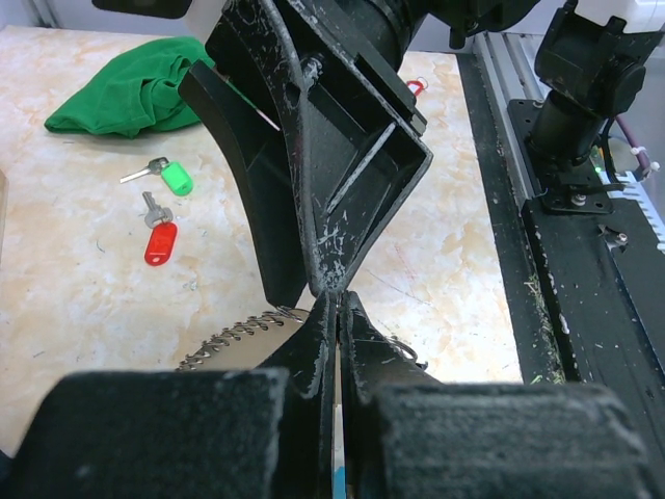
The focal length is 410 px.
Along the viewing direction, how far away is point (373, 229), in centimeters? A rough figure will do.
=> I'd say 17 cm.
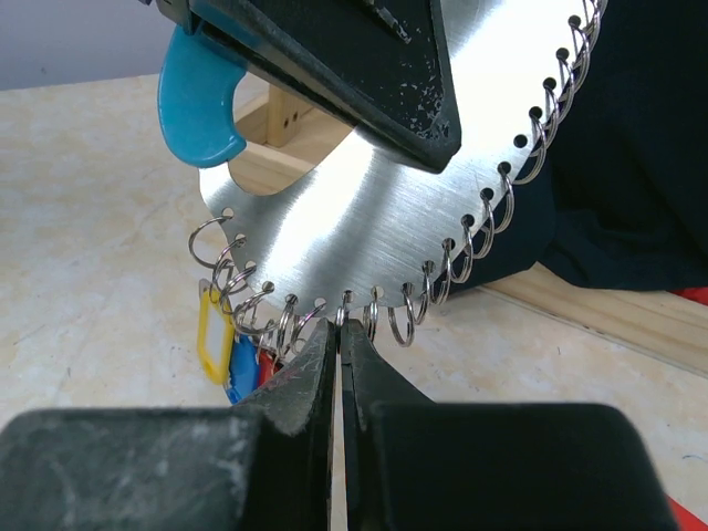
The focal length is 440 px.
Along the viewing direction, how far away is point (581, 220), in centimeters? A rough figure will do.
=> I'd say 34 cm.
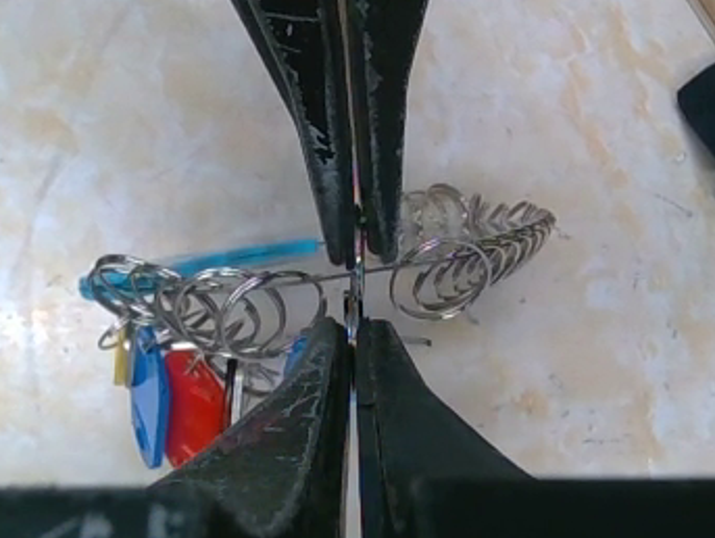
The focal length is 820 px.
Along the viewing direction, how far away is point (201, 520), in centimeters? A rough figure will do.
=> I'd say 4 cm.
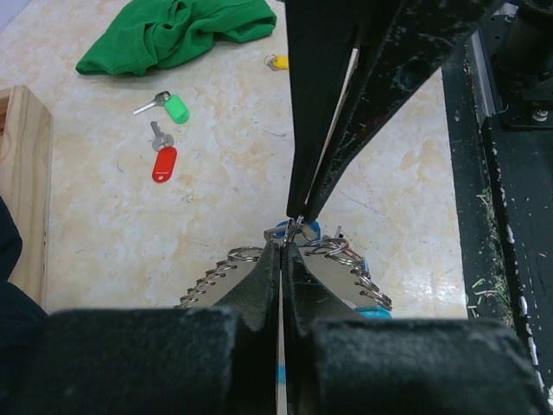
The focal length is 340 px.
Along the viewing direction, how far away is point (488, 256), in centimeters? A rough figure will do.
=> I'd say 31 cm.
